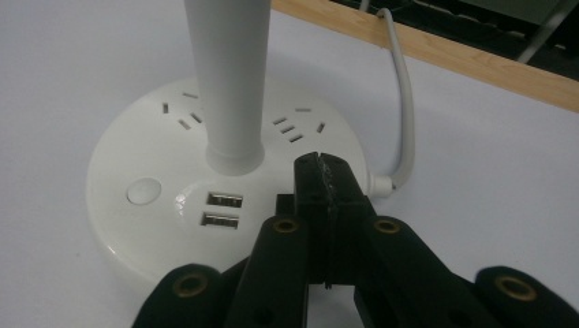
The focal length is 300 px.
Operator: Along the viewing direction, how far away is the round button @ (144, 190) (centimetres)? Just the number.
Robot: 11.2
